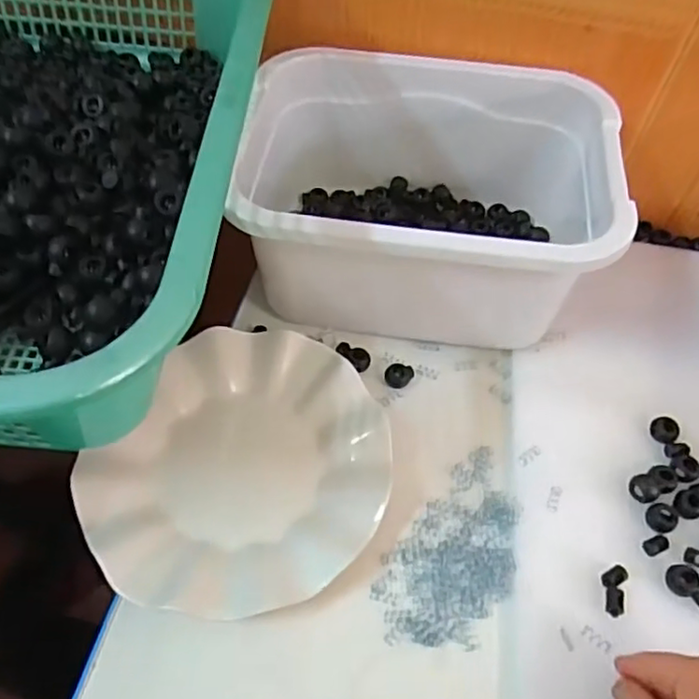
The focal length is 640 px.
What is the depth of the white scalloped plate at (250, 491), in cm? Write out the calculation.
Edges: (70, 473), (390, 473)
True span ≈ 19.5 cm
Apparent span = 390 - 70 = 320 px
Distance = focal length × true span / apparent span = 640 × 19.5 / 320 = 39.0 cm
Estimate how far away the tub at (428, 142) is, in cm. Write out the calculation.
Edges: (225, 202), (636, 205)
True span ≈ 29.2 cm
Apparent span = √((636 - 225)² + (205 - 202)²) = 411 px
Distance = focal length × true span / apparent span = 640 × 29.2 / 411 = 45.5 cm
